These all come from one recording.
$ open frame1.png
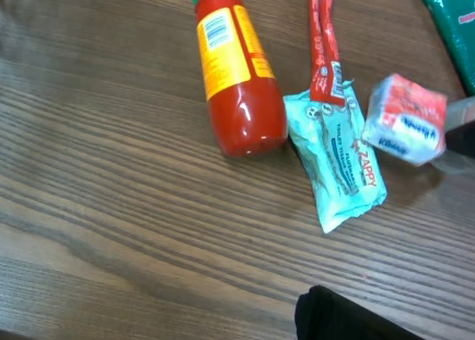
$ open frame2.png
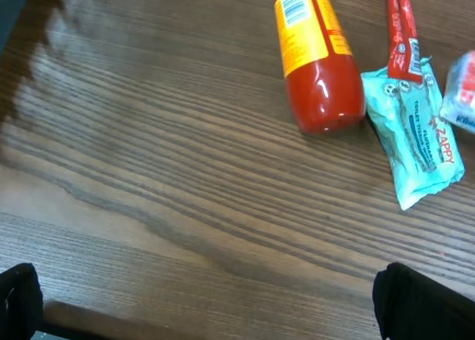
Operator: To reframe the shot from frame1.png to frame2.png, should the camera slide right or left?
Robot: left
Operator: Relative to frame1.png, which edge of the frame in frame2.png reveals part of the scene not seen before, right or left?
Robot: left
